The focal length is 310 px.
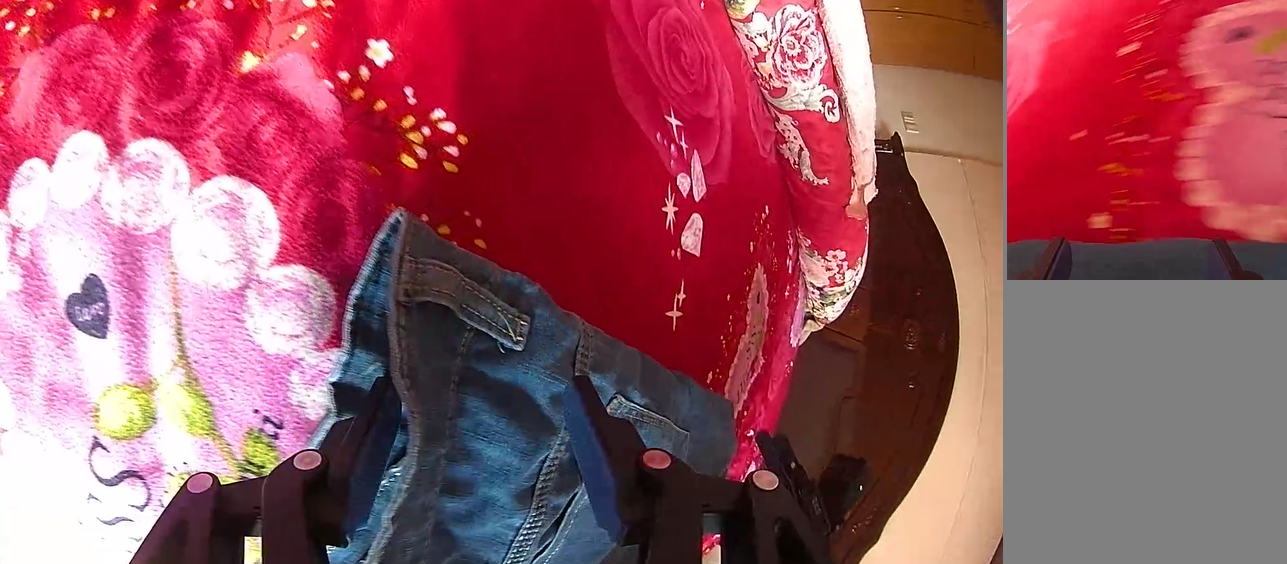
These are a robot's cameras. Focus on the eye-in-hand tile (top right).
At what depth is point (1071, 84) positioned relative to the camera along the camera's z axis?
0.372 m

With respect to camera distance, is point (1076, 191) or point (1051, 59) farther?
point (1051, 59)

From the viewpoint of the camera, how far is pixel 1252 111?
252mm

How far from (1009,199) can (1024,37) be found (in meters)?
0.317

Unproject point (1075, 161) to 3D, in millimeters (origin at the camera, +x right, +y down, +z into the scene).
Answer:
(-74, 21, 309)

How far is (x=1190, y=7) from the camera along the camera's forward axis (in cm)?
35.4

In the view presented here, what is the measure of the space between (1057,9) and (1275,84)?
41.1 centimetres

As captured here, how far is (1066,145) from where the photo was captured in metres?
0.325

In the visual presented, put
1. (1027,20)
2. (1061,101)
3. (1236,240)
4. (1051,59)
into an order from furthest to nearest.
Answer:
(1027,20) → (1051,59) → (1061,101) → (1236,240)

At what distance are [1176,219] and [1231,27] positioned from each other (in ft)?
0.695

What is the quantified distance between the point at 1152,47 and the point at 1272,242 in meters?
0.246

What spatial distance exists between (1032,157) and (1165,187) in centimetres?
17.4

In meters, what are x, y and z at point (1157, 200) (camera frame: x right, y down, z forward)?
(0.009, 0.050, 0.249)

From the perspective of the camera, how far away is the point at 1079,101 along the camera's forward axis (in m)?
0.350

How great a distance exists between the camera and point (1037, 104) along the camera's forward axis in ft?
1.263

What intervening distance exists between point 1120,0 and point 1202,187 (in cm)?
31.9

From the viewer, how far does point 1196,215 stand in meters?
0.229

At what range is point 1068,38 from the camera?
17.03 inches

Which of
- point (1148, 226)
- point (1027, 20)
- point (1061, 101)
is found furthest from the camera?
point (1027, 20)

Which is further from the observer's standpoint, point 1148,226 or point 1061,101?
point 1061,101

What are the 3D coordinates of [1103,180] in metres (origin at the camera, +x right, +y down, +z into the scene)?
(-0.041, 0.037, 0.283)

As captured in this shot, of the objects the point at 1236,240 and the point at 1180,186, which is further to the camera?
the point at 1180,186

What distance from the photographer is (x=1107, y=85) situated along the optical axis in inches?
13.51
